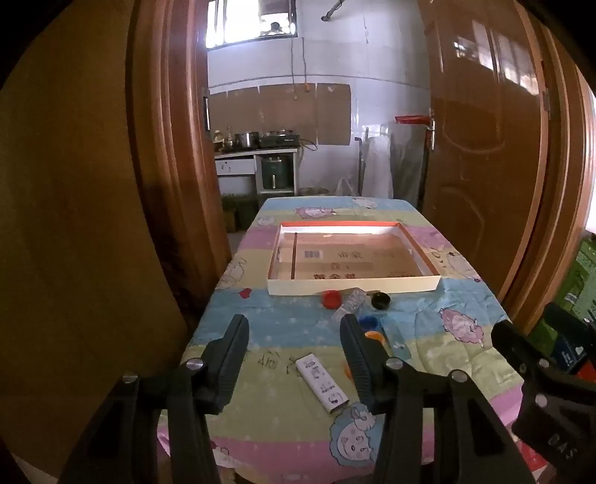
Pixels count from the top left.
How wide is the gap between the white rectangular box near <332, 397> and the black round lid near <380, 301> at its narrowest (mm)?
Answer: 135
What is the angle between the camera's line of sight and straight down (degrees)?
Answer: 62
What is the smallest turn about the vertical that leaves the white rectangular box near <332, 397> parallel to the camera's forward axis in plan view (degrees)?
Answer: 29
